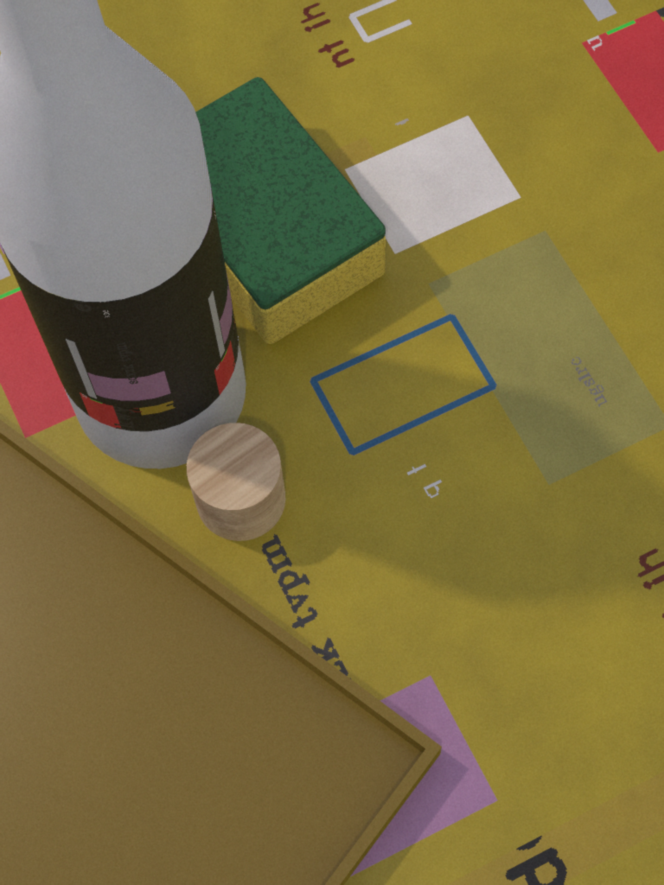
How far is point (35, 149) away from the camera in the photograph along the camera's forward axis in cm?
46.5

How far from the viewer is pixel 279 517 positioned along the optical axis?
2.125ft

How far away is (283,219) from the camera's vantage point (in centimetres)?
66.1

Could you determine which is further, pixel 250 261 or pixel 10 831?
pixel 250 261

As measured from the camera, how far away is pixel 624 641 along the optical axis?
2.046 ft

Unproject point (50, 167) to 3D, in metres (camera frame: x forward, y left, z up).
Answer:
(0.468, 0.086, 0.084)

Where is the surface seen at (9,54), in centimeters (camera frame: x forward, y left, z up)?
(44.0, 9.2, 11.1)

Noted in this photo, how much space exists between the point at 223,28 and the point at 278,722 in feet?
1.13

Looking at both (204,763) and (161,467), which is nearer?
(204,763)

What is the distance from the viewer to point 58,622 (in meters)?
0.63

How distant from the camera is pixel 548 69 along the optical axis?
0.74 meters

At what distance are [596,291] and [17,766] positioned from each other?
1.058 feet

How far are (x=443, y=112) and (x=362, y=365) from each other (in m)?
0.14

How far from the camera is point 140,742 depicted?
60.9 centimetres

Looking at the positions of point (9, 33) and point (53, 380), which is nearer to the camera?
point (9, 33)

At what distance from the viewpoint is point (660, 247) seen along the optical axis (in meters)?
0.70

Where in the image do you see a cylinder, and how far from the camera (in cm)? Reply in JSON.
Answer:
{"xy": [237, 481], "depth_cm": 61.6}

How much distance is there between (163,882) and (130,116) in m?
0.29
